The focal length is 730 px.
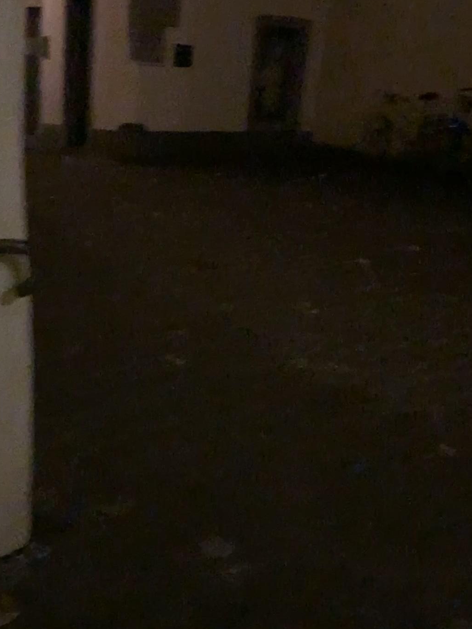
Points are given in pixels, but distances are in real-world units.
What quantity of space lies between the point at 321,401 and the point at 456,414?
0.54 metres

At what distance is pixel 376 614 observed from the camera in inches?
73.6

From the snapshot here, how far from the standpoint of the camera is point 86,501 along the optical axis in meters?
2.19

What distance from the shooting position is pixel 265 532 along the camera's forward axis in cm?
214

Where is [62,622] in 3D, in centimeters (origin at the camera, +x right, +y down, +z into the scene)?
(-41, 72, 178)

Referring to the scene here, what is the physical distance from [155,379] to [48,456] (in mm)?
691

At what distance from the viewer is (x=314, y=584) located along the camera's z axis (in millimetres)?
1953

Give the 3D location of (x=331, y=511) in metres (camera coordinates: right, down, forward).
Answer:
(0.29, 0.59, 2.26)

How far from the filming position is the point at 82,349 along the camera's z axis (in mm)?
3185

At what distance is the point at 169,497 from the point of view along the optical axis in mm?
2250

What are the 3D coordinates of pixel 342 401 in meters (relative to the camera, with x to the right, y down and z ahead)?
(0.43, 0.35, 3.01)

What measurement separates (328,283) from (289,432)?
193 centimetres

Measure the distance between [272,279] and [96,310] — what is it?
1246 millimetres

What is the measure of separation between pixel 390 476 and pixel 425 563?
1.43 ft

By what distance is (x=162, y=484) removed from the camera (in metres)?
2.31

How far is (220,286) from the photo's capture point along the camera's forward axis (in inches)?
168

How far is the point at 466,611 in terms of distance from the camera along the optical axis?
1.90 metres
